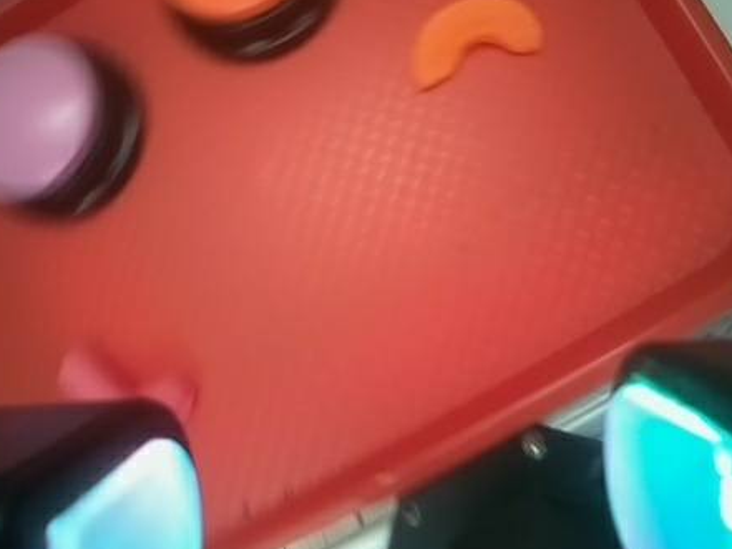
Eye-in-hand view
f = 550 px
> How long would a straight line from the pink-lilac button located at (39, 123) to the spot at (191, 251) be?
3.4 inches
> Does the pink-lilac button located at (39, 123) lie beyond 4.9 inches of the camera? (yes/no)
yes
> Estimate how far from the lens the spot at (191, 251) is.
10.4 inches
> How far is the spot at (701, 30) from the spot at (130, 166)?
10.8 inches
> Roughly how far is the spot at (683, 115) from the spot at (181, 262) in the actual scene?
9.7 inches
